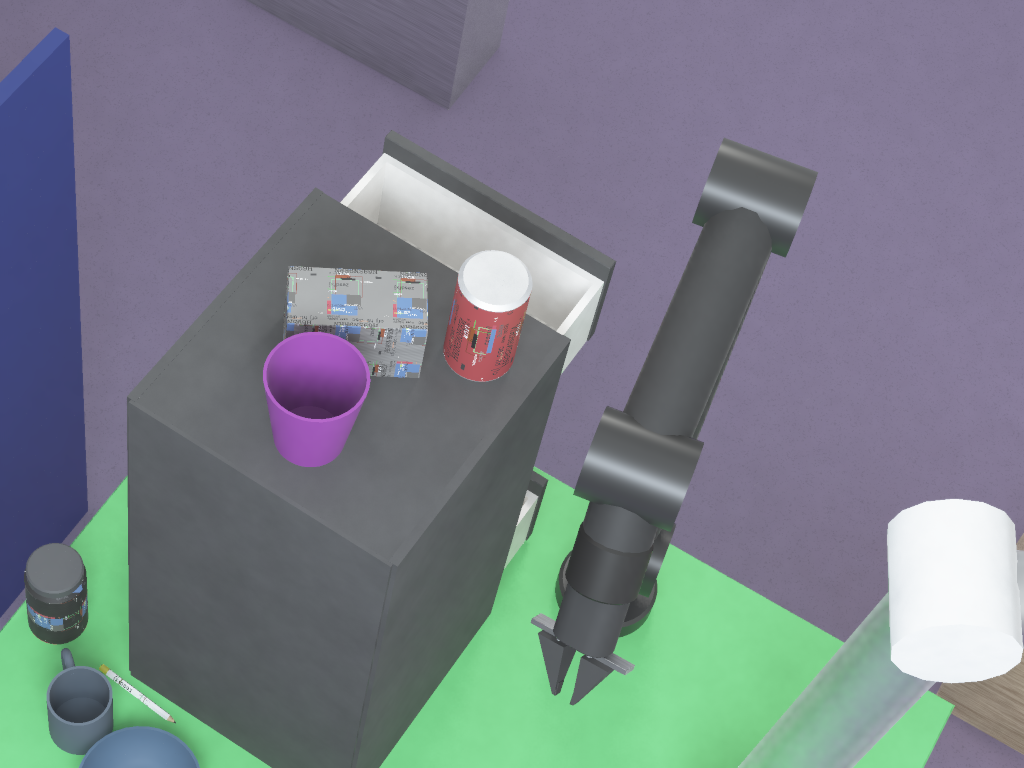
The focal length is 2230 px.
[request] For this image, determine the depth of point <135, 619>. Round it.
[reply] 8 ft
[request] How far away from the viewer does the pencil seen at <136, 693> sit? Round it.
[reply] 8 ft
[request] what is distance of point <84, 741> to the camera
Round it.
[reply] 8 ft
